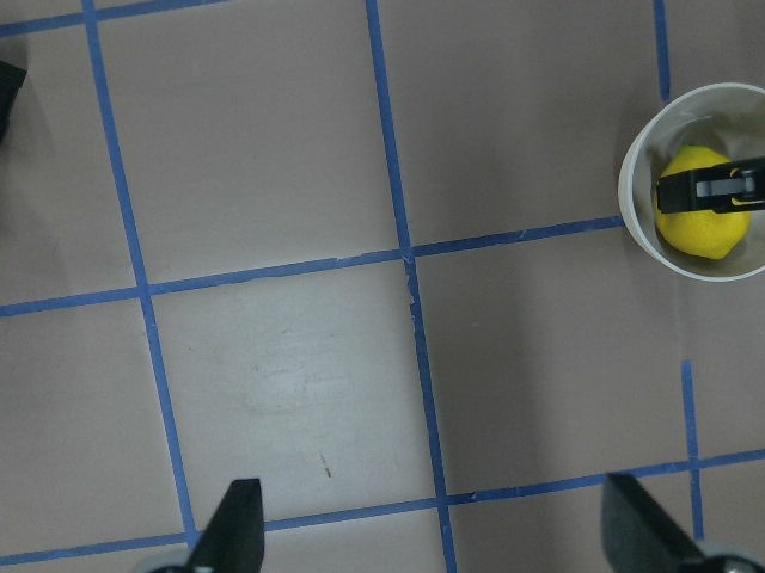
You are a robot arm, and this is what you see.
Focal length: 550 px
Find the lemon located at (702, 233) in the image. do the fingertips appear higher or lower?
lower
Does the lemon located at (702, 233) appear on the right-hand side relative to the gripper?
yes
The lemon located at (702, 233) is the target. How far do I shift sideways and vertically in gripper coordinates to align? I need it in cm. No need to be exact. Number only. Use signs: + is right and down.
23, -7
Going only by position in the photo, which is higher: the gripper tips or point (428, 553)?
the gripper tips
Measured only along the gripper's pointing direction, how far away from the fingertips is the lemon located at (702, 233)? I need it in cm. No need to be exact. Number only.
29
